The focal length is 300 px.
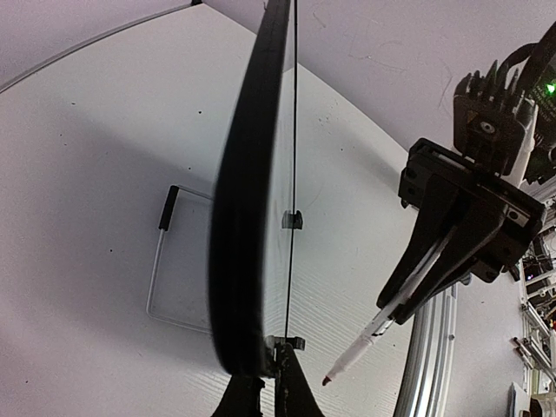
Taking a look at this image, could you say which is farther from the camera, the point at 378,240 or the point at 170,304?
the point at 378,240

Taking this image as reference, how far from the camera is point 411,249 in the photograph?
0.150 metres

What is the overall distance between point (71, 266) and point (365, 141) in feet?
1.877

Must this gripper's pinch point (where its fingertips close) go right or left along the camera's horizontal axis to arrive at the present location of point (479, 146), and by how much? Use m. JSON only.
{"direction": "right", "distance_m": 0.100}

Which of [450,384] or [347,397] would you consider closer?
[347,397]

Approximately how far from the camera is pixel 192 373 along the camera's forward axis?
25.1cm

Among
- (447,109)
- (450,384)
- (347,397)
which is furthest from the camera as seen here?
(447,109)

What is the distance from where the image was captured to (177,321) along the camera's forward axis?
0.271 meters

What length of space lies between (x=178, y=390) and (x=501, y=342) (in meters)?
0.726

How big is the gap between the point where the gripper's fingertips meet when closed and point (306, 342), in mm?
257

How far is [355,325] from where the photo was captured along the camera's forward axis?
0.364 meters

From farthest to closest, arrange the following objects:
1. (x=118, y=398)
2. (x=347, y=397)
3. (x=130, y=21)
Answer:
(x=130, y=21)
(x=347, y=397)
(x=118, y=398)

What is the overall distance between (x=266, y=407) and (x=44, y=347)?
0.232m

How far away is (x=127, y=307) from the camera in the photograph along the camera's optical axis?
255 mm

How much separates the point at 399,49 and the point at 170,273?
62.4cm

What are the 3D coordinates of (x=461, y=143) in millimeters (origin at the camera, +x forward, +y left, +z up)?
(126, -96, 30)

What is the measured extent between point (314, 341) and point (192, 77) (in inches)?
17.33

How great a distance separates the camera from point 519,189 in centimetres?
13.6

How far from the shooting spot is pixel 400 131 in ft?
2.249

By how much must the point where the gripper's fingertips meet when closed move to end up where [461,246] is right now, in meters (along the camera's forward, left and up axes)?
(0.042, -0.103, 0.028)

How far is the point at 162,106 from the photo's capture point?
39.8cm

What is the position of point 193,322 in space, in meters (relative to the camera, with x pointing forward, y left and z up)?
(0.278, 0.079, -0.122)

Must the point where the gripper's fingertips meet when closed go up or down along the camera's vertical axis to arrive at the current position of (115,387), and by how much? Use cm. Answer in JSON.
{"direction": "down", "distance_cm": 11.8}

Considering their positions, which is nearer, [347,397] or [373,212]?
[347,397]

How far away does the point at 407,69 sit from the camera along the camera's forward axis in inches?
22.61

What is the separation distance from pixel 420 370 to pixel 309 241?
0.271 m

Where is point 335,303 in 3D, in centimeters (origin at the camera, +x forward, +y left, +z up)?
(36.7, -8.5, -13.2)
